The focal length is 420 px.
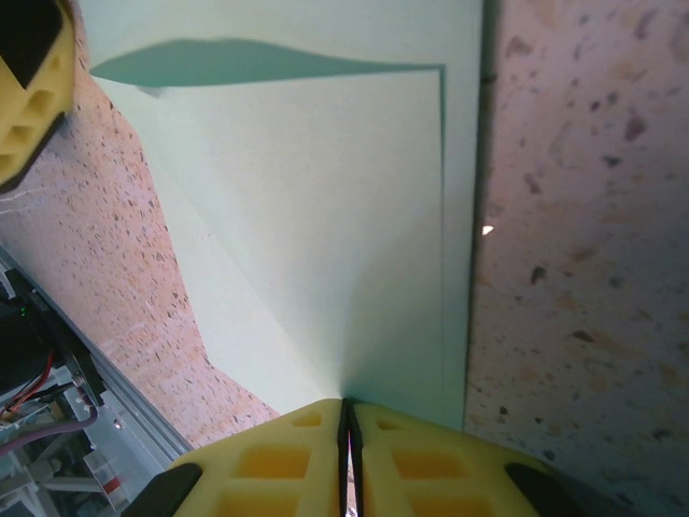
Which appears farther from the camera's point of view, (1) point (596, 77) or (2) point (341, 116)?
(2) point (341, 116)

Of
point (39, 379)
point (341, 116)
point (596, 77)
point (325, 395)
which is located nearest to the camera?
point (596, 77)

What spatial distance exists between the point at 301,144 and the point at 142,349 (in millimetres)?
175

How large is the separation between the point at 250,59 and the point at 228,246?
45mm

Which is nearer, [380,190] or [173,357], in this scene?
[380,190]

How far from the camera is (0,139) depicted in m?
0.117

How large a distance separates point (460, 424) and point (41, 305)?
437 millimetres

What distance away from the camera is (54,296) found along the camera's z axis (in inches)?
13.54

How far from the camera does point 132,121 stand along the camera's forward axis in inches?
4.29

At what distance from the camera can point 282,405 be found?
12.0 centimetres

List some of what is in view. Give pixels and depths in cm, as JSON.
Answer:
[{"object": "paper sheet", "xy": [324, 215], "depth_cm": 7.5}]

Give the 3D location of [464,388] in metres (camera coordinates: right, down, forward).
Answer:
(0.019, 0.020, 0.068)

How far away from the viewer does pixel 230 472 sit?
0.061m

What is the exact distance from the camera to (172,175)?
0.350 ft

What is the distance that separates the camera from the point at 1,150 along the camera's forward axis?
12.1cm

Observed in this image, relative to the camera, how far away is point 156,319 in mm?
169

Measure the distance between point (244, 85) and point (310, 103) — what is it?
0.017 meters

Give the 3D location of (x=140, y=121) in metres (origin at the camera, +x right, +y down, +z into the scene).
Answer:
(-0.052, -0.036, 0.107)
